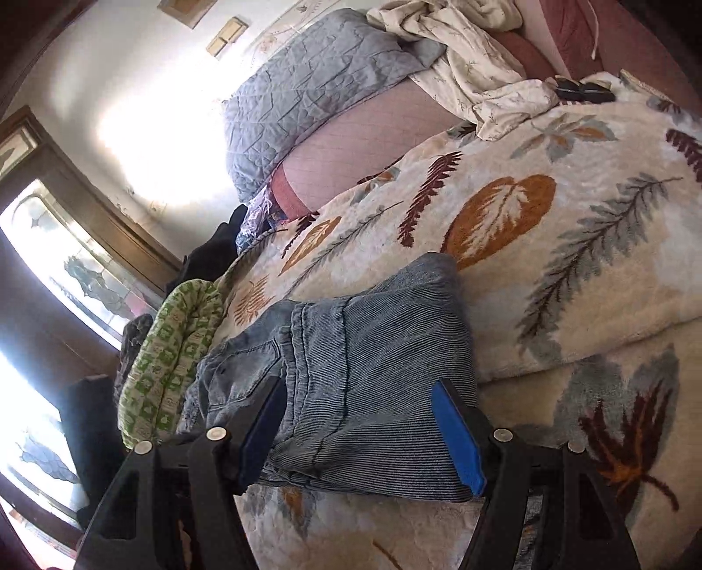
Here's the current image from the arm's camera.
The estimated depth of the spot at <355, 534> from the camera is 136 mm.
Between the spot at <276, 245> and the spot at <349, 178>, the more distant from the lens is the spot at <276, 245>.
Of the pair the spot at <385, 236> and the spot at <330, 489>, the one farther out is the spot at <385, 236>.
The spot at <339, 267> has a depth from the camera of 395 mm.
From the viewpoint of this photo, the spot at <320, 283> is 402 mm away.
